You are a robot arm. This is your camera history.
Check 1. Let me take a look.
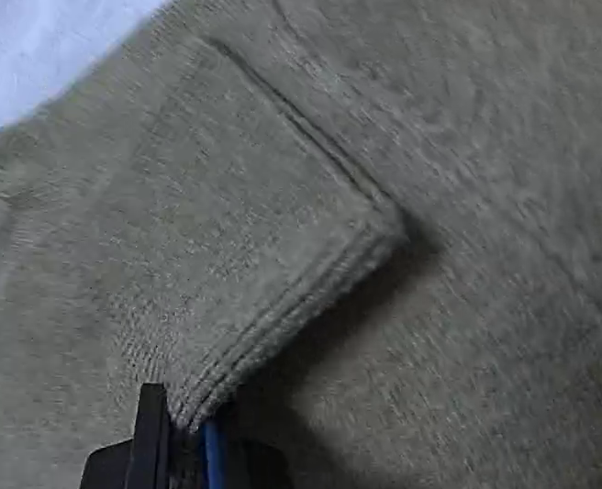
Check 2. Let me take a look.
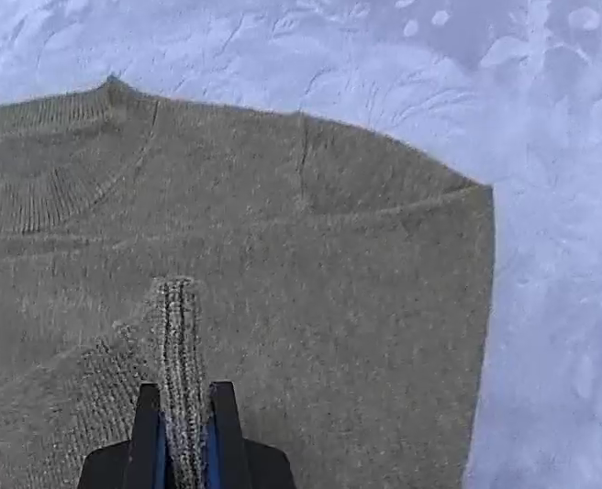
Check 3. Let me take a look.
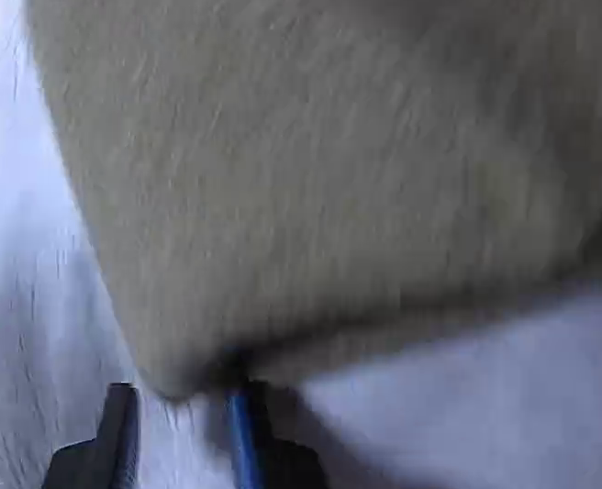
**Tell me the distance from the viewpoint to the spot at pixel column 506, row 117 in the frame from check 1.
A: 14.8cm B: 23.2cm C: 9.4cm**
C

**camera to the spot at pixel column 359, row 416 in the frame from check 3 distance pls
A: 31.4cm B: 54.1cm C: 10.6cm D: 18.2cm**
C

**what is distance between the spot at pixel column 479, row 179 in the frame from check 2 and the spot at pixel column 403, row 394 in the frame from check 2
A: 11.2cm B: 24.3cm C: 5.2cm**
A

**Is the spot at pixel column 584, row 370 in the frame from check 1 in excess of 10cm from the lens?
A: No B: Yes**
A

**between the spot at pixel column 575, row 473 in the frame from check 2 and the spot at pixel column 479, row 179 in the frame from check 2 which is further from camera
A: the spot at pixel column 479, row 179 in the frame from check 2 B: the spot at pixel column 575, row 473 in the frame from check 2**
A

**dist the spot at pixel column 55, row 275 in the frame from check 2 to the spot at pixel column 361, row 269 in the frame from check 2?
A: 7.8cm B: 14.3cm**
B

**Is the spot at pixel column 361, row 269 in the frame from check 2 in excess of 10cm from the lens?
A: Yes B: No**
A

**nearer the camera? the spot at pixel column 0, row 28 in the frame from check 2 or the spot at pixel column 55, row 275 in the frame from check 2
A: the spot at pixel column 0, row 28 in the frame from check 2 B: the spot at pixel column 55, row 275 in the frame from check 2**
B

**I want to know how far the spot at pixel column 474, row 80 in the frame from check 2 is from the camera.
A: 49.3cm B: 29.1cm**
B

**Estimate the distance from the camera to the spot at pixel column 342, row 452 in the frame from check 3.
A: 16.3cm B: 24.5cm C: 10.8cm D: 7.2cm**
C

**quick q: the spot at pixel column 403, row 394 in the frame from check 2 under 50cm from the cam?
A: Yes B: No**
A

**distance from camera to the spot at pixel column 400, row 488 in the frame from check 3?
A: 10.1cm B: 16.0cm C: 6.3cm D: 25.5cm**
A

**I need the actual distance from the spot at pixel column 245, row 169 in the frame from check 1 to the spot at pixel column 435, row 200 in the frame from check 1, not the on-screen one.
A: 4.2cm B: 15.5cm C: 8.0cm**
A

